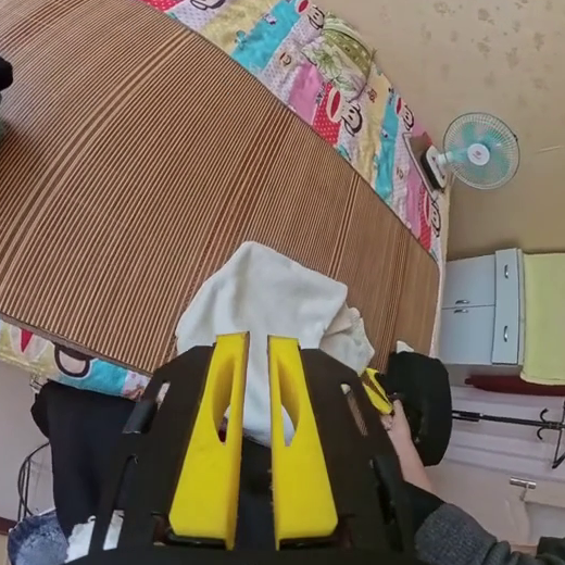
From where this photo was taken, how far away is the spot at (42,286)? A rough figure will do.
It's about 38cm away.
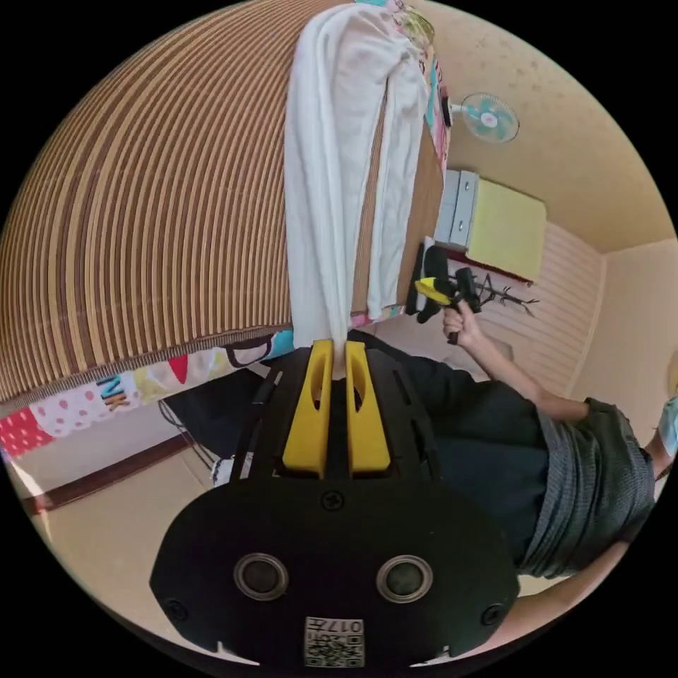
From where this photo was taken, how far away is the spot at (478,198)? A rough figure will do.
It's about 140cm away.
